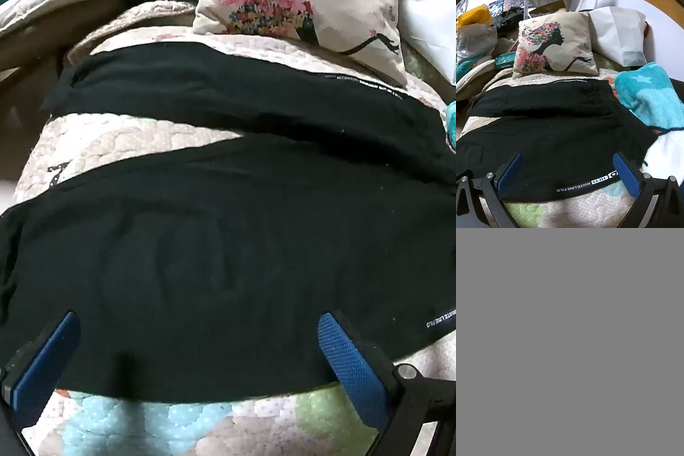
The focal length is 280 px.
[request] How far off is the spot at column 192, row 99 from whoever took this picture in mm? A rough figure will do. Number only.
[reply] 237
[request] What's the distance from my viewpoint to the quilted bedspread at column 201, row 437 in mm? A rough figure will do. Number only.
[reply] 117
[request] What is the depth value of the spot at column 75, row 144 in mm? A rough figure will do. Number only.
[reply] 213
